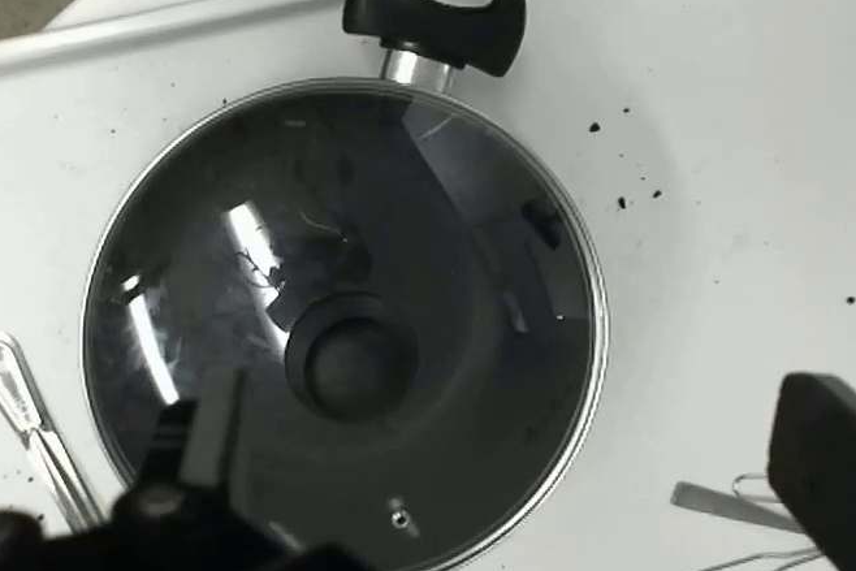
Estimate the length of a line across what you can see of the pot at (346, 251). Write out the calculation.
Real size ≈ 24.1 cm
Edge pixels: (216, 112), (559, 478)
Apparent size = √((559 - 216)² + (478 - 112)²) = 502 px
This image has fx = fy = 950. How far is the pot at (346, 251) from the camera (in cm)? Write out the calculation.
Distance = focal length · real size / apparent size = 950 · 24.1 / 502 = 45.6 cm
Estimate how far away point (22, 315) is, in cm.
56.2
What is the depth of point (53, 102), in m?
0.54
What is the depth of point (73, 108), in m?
0.55
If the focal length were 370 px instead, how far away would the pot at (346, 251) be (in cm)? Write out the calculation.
Distance = focal length · real size / apparent size = 370 · 24.1 / 502 = 17.8 cm
